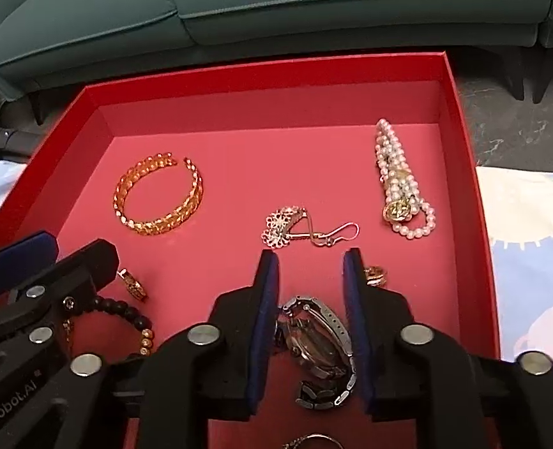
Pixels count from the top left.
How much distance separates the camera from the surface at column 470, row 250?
About 131 millimetres.
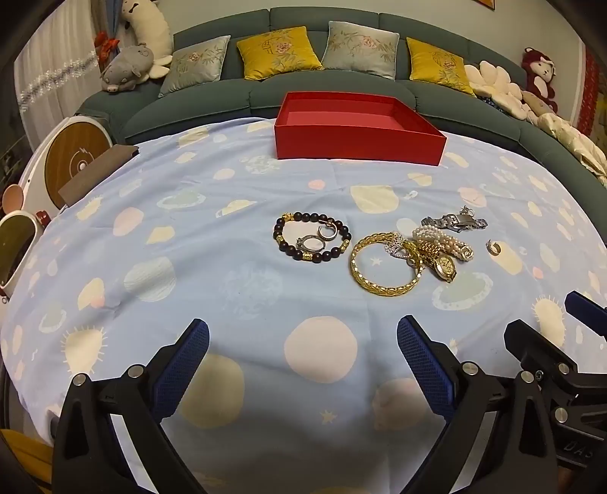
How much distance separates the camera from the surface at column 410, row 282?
About 164 millimetres.
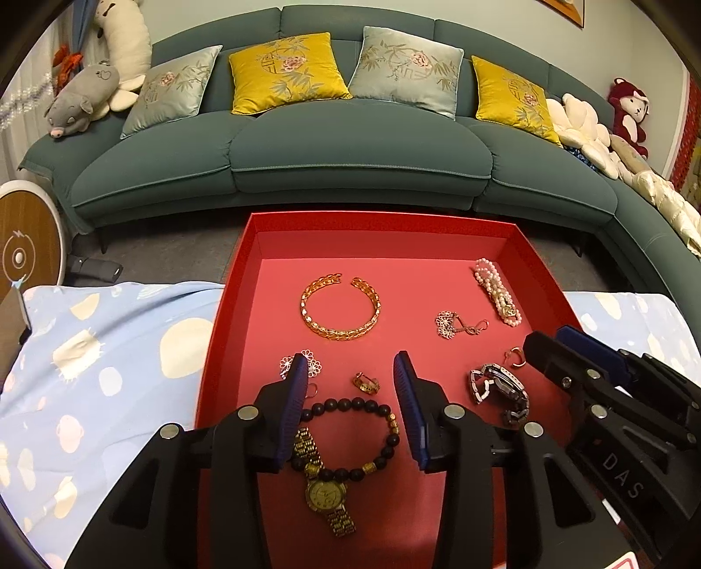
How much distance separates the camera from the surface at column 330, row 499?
About 110 millimetres.
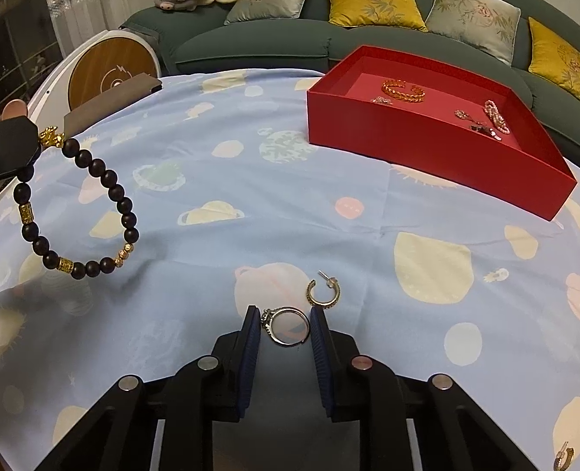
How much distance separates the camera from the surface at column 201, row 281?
About 141 millimetres.
